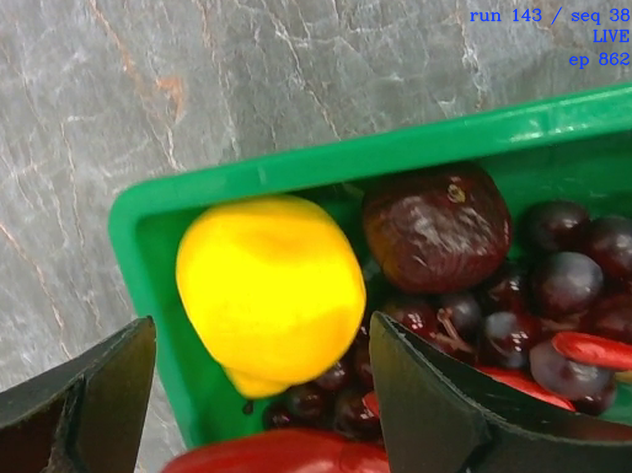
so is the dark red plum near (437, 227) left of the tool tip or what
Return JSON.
{"answer": false}

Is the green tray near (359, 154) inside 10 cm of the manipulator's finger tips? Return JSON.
{"answer": true}

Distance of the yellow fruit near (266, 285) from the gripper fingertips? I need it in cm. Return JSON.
{"answer_cm": 1.7}

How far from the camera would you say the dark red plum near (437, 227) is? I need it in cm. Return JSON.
{"answer_cm": 15.8}

